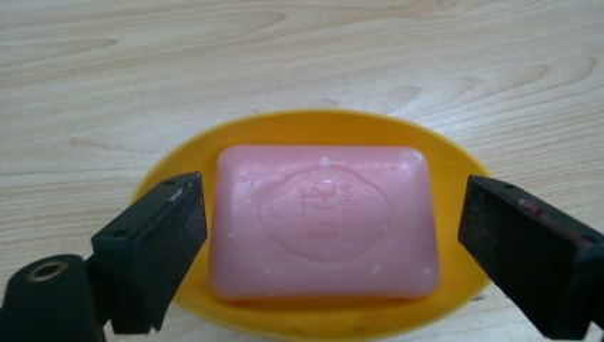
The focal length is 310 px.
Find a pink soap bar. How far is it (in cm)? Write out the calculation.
Location: (324, 231)
Edges: (211, 223), (433, 223)
Size in pixels = 433 - 211 = 222 px
True size ~ 7.4 cm
Depth = focal length * true size / size in pixels = 310 * 7.4 / 222 = 10.3 cm
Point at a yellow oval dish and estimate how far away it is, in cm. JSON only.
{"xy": [311, 319], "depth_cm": 10.0}
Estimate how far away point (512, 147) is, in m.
0.175
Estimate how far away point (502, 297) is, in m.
0.153
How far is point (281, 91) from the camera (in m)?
0.175
